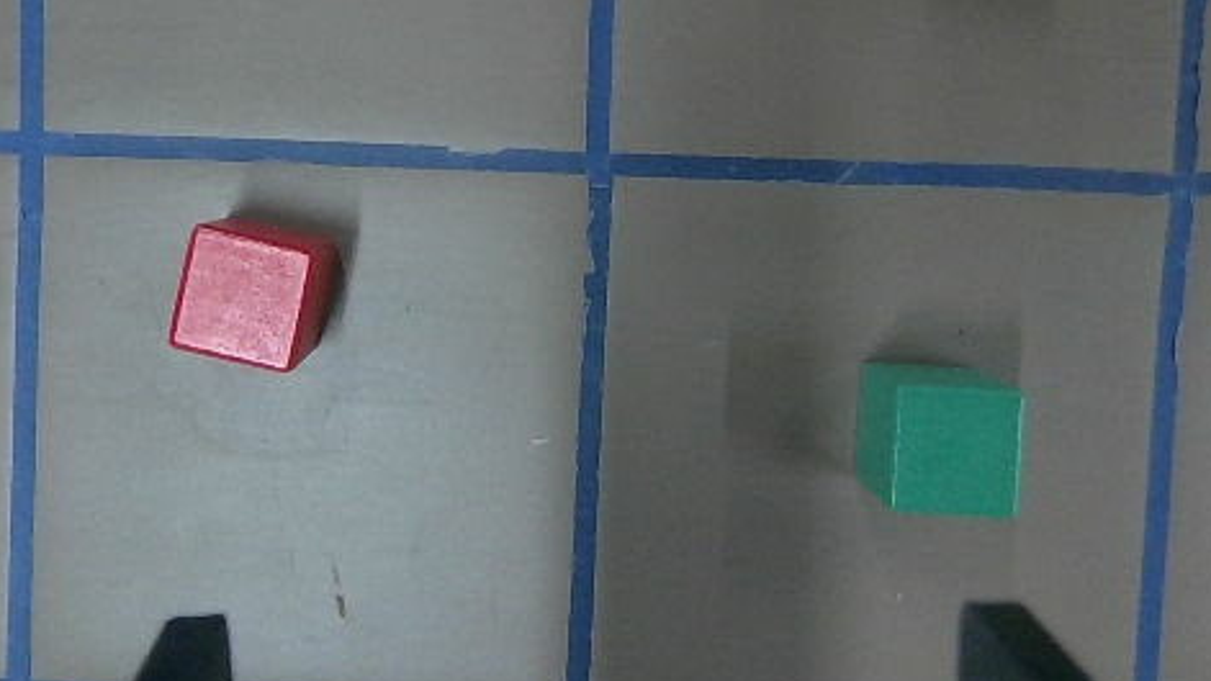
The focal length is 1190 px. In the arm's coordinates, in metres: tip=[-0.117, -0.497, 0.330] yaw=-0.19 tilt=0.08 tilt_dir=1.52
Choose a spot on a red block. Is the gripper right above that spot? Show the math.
Red block: pixel (255, 291)
Where the gripper would land: (538, 315)
Gap right in the image ≈ -0.107 m
Gap up in the image ≈ 0.017 m
Image right, in the arm's axes = (cos(yaw), sin(yaw)) = (cos(-0.19), sin(-0.19)) = (0.982, -0.189)
Image up, in the arm's axes = (-sin(yaw), cos(yaw)) = (0.189, 0.982)
Move = gap right * image right + gap up * image up = -0.107 * (0.982, -0.189) + 0.017 * (0.189, 0.982) = (-0.102, 0.037) m
New position = tip + move = (-0.117, -0.497) + (-0.102, 0.037) = (-0.219, -0.460) m
Distance to move = sqrt((-0.102)^2 + 0.037^2) = 0.109 m
Lined up (within 0.02 m)? 0.109 >= 0.02, so no
